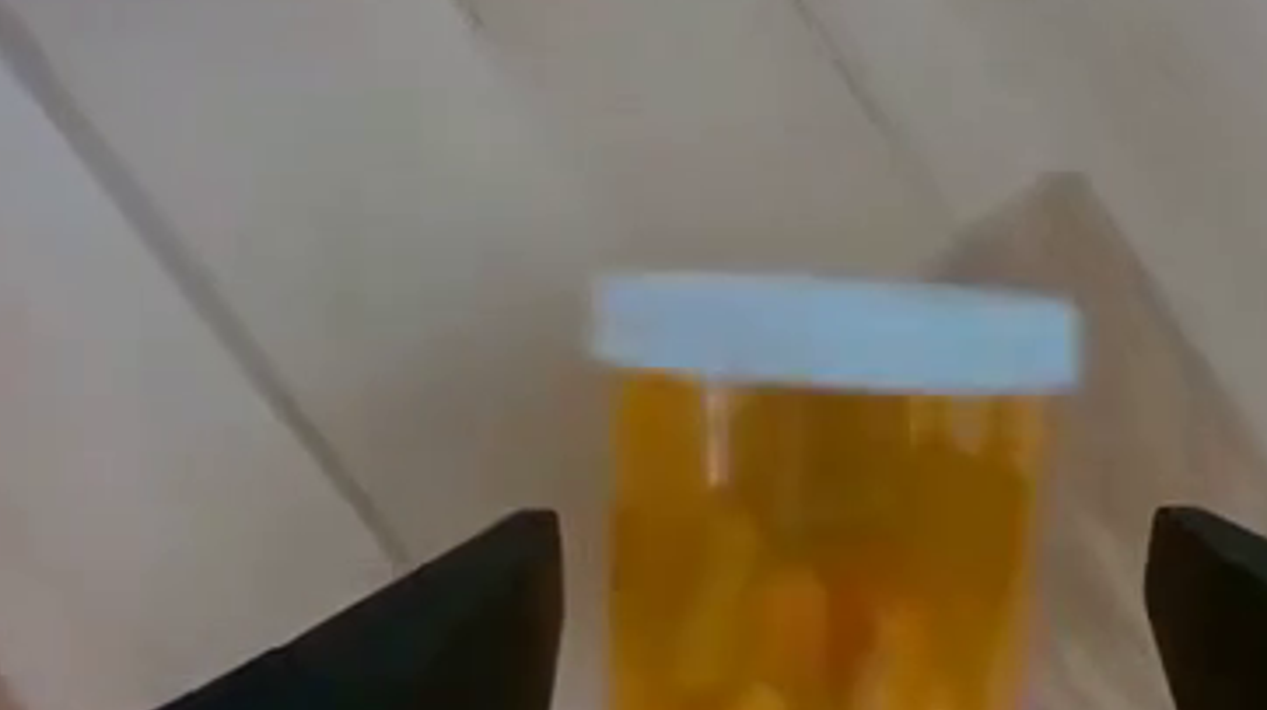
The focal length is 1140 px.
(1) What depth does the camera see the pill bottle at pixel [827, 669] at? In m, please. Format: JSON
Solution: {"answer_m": 0.122}
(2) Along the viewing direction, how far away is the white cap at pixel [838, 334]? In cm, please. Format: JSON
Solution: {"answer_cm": 12.3}
